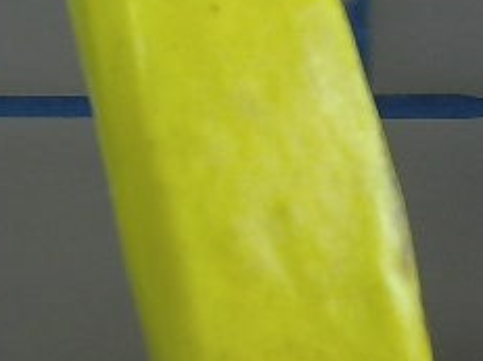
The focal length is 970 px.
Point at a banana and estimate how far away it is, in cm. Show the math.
Position in the image: (258, 201)
Opposite edges: (116, 211), (389, 160)
Size in pixels = sqrt((389 - 116)**2 + (211 - 160)**2) = 278 px
True size ~ 3.6 cm
Distance from the camera = focal length * true size / size in pixels = 970 * 3.6 / 278 = 12.6 cm
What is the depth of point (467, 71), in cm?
39.8
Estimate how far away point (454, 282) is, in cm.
39.2
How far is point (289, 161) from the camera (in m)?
0.120
